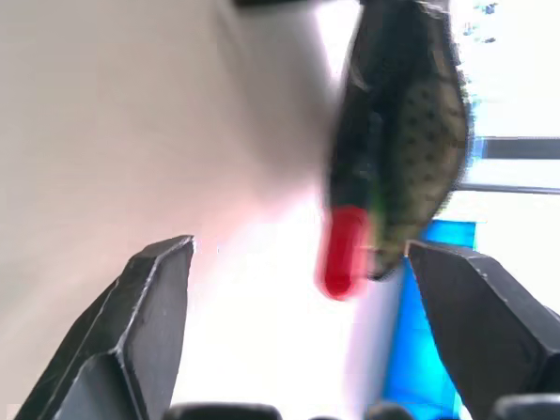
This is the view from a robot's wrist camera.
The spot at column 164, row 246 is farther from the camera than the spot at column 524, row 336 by 2.6 cm.
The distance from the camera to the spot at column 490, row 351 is 6.9 cm.
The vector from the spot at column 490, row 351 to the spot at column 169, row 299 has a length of 6.4 cm.
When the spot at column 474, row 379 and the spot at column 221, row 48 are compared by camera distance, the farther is the spot at column 221, row 48.
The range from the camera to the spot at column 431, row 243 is 9.9 cm.
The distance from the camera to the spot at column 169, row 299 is 7.9 cm.
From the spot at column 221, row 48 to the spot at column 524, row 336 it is 13.8 cm.
